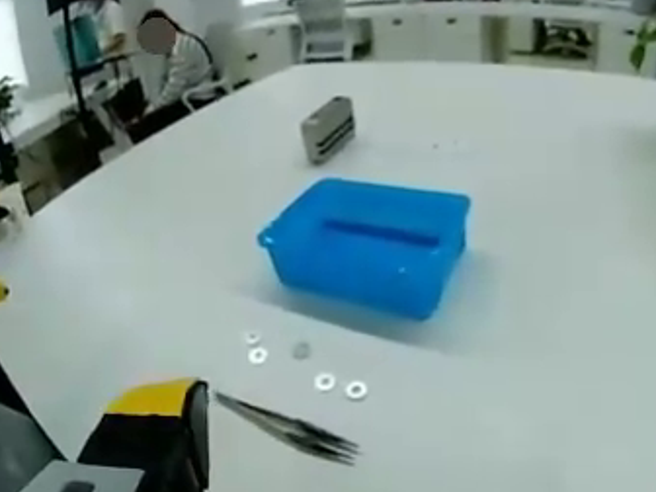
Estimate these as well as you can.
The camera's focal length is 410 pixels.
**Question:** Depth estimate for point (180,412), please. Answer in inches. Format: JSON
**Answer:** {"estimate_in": 3.6}

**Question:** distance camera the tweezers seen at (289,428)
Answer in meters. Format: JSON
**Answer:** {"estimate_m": 0.273}

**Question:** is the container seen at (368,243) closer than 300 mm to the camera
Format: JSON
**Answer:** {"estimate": false}

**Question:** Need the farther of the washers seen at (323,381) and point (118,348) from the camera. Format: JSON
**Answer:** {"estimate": "point (118,348)"}

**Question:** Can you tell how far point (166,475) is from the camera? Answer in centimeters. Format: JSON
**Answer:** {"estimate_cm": 7.1}

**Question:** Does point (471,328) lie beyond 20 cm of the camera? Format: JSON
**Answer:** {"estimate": true}

